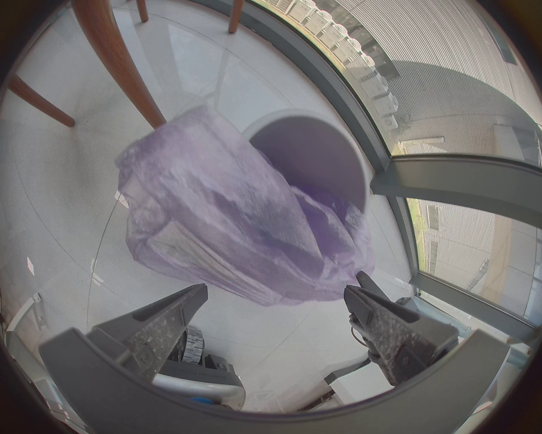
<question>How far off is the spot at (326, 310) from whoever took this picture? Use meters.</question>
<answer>0.624 m.</answer>
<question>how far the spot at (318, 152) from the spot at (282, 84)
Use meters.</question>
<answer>approx 0.337 m</answer>
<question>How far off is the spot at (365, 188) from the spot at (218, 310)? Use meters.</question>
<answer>That's roughly 0.521 m.</answer>
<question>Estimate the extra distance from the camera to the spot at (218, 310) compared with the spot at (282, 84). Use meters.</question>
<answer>The spot at (218, 310) is 0.070 m farther back.</answer>
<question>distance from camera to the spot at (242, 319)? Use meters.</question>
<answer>Somewhere near 0.461 m.</answer>
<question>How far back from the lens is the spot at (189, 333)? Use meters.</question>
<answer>Maybe 0.334 m.</answer>
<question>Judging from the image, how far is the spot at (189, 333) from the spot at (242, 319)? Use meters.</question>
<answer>0.192 m or so.</answer>
